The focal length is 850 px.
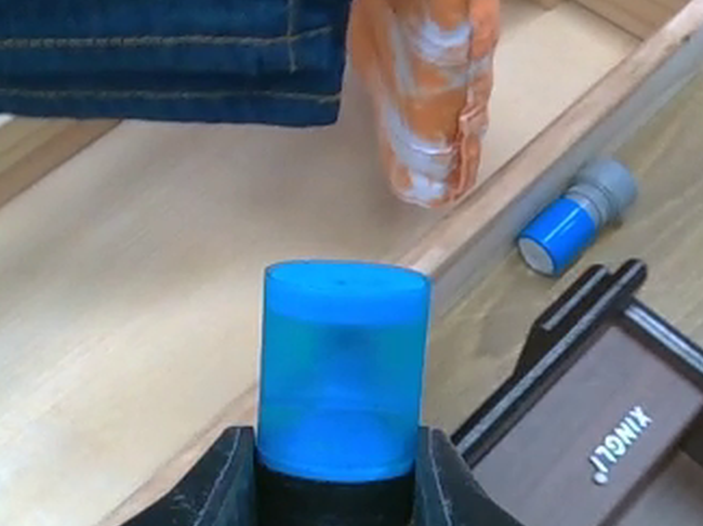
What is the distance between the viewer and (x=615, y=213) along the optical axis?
441 mm

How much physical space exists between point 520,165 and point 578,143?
3.7 centimetres

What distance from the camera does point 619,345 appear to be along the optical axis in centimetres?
26.9

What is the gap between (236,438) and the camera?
136mm

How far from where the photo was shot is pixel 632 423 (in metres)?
0.26

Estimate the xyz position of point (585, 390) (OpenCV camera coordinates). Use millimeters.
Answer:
(73, 40, 261)

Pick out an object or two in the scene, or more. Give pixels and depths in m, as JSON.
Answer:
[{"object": "rack tray", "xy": [3, 358], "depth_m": 0.423}]

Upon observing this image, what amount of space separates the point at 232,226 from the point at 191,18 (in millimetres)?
204

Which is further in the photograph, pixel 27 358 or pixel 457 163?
pixel 27 358

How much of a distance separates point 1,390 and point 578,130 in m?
0.31

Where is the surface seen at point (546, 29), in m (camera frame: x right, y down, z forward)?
(0.121, -0.144, 0.536)

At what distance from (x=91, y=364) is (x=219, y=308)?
68mm

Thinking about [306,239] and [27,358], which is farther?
[306,239]

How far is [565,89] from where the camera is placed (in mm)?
507

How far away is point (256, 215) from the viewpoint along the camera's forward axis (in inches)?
18.32

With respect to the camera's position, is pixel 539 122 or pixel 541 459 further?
pixel 539 122

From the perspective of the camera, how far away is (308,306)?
0.416 ft

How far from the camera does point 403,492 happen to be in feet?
0.44
